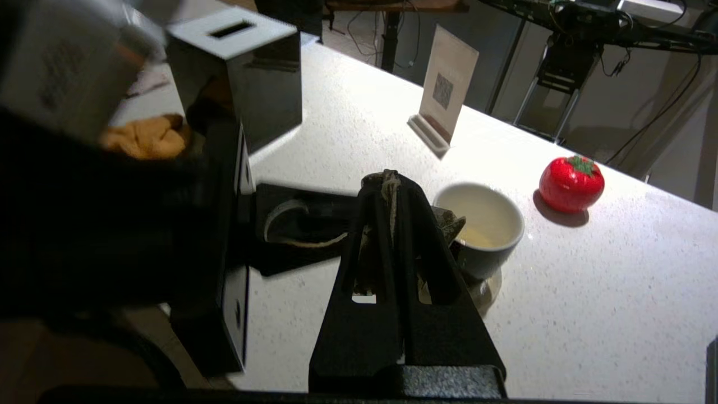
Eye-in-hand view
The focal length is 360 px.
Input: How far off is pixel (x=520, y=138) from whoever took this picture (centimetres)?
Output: 63.3
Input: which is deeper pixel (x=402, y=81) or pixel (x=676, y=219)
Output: pixel (x=402, y=81)
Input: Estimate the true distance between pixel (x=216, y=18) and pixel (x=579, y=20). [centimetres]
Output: 112.2
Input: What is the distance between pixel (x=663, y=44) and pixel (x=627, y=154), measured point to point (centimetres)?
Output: 49.9
